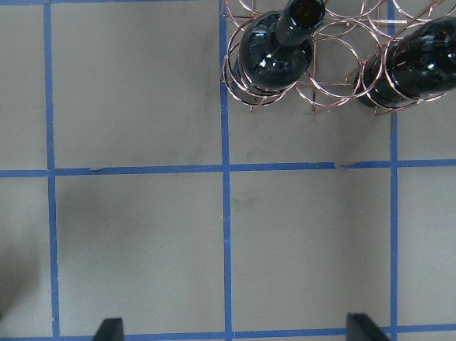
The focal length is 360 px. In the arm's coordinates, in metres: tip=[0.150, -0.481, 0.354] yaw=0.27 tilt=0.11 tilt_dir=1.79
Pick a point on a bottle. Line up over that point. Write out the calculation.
Bottle: at (274, 55)
Where the gripper would land: (213, 235)
Offset right in the image ≈ 0.052 m
Offset up in the image ≈ 0.182 m
Image right, in the arm's axes = (cos(yaw), sin(yaw)) = (cos(0.27), sin(0.27)) = (0.964, 0.267)
Image up, in the arm's axes = (-sin(yaw), cos(yaw)) = (-0.267, 0.964)
Move = offset right * image right + offset up * image up = 0.052 * (0.964, 0.267) + 0.182 * (-0.267, 0.964) = (0.002, 0.189) m
New position = tip + move = (0.150, -0.481) + (0.002, 0.189) = (0.152, -0.292) m
Length of the move = sqrt(0.002^2 + 0.189^2) = 0.189 m
Lined up to begin with (within 0.02 m)? 0.189 >= 0.02, so no
